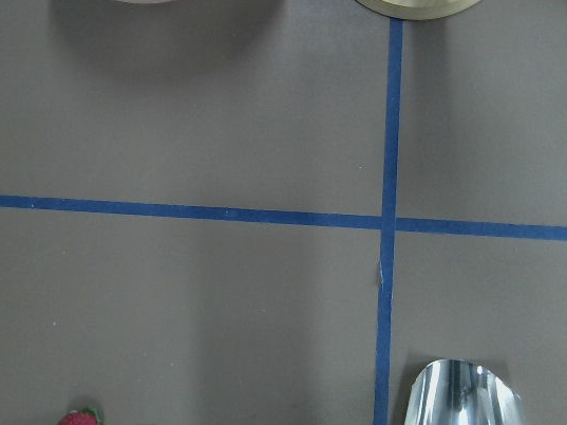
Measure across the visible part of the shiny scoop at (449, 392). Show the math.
True size ≈ 7.0 cm
Opposite edges: (411, 392), (514, 392)
Apparent size = 514 - 411 = 103 px
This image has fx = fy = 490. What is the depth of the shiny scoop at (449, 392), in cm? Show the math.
Distance = focal length * true size / apparent size = 490 * 7.0 / 103 = 33.3 cm
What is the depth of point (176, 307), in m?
0.381
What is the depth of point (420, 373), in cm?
34.7
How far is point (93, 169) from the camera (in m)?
0.401
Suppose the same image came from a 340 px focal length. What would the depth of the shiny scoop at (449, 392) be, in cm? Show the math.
Distance = focal length * true size / apparent size = 340 * 7.0 / 103 = 23.1 cm
